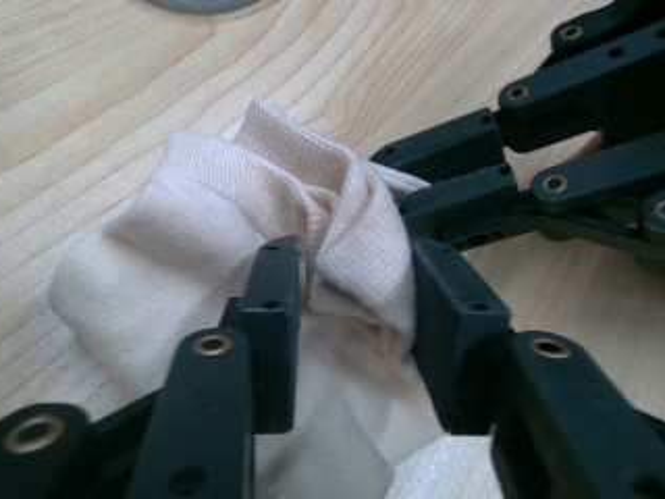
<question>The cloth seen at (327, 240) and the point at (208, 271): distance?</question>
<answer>2.4 cm</answer>
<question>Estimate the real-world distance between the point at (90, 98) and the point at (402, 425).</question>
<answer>13.5 cm</answer>
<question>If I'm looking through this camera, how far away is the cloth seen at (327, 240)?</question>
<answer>9.1 cm</answer>
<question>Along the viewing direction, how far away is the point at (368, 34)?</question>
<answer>19.6 cm</answer>
